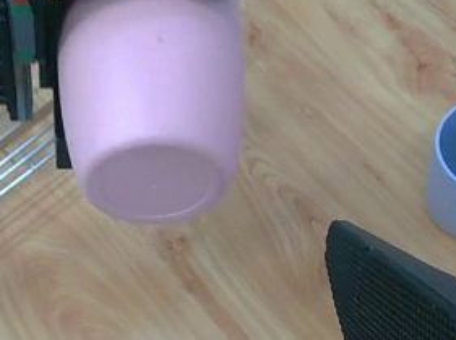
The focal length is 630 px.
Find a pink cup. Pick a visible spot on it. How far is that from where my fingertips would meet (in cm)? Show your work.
Where the fingertips would meet: pixel (144, 245), depth ≈ 14.9 cm
Pink cup: pixel (150, 60), depth ≈ 20.7 cm
Forward = object depth - fingertip depth = 20.7 - 14.9 = 5.8 cm
Right of the fingertips ≈ 0.2 cm
Down from the fingertips ≈ -5.3 cm
Total distance = sqrt(forward^2 + right^2 + down^2) = sqrt(5.8^2 + 0.2^2 + (-5.3)^2) = 7.9 cm
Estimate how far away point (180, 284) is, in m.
0.52
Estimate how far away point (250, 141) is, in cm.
56.8
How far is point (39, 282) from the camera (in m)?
0.55
